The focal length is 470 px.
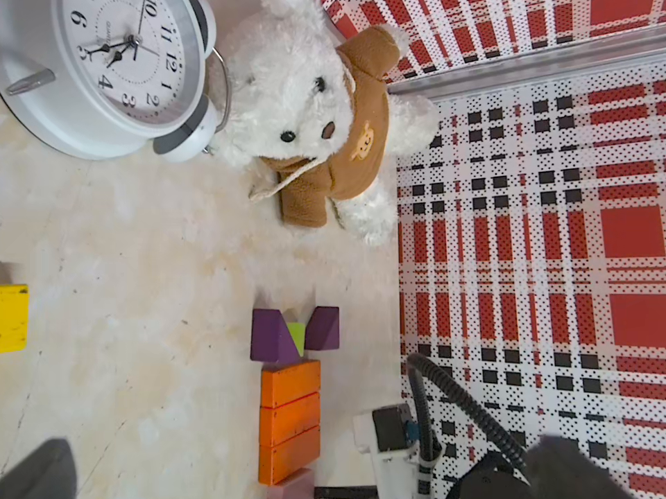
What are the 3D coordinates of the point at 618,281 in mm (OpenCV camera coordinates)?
(398, 37, 700)

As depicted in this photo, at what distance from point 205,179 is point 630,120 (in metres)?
0.649

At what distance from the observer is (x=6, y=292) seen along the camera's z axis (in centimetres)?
21.4

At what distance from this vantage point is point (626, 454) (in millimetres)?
684

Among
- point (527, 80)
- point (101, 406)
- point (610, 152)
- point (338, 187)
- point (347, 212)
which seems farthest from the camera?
point (527, 80)

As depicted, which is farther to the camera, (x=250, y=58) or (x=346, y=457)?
(x=346, y=457)

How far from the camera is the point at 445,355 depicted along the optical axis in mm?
792

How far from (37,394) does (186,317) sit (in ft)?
0.371

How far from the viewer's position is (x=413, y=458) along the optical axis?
0.427 m

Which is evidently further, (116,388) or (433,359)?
(433,359)

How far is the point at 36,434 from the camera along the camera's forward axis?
24.3 cm

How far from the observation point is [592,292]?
71.3 centimetres

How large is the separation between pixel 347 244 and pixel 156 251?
322 millimetres

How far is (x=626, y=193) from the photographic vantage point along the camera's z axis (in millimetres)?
703

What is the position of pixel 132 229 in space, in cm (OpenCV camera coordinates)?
(-13.2, -1.3, 29.8)

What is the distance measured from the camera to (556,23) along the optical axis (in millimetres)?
663

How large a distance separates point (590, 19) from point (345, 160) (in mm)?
460

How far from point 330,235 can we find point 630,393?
46.4 centimetres

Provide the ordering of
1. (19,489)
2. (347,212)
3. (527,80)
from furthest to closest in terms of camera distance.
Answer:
(527,80), (347,212), (19,489)

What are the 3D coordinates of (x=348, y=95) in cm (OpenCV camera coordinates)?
(1.3, -12.5, 39.5)

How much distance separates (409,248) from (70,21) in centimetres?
67.9

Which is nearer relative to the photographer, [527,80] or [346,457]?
[346,457]

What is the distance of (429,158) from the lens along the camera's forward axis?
2.720 feet
